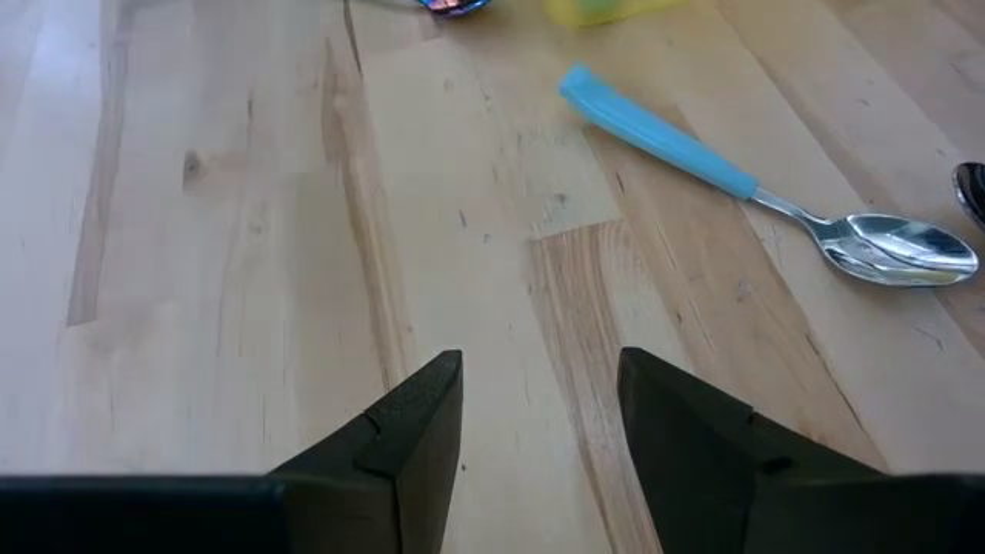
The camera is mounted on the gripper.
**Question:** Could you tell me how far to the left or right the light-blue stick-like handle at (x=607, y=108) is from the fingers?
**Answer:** Estimate: 3.4 centimetres right.

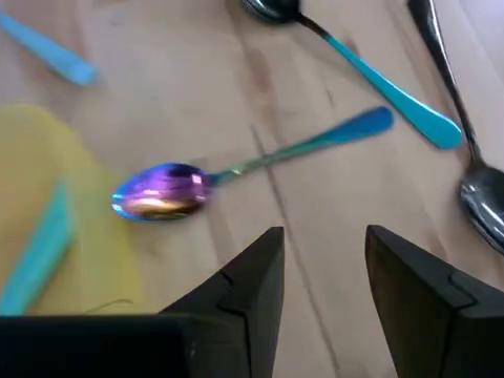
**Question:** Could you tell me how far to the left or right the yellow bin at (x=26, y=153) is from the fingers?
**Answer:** Estimate: 18.0 centimetres left.

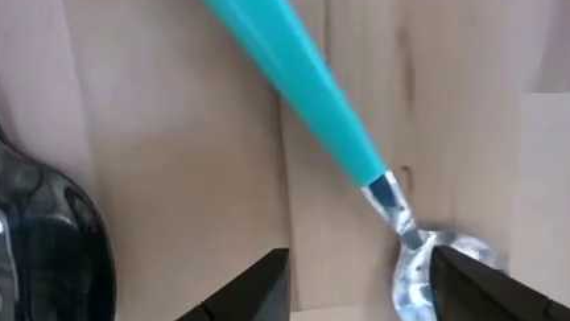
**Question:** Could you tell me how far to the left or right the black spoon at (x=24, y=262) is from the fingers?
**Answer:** Estimate: 9.0 centimetres left.

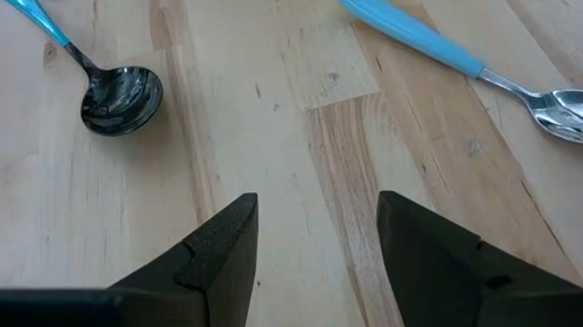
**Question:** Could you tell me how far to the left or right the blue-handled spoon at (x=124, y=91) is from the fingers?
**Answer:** Estimate: 8.8 centimetres left.

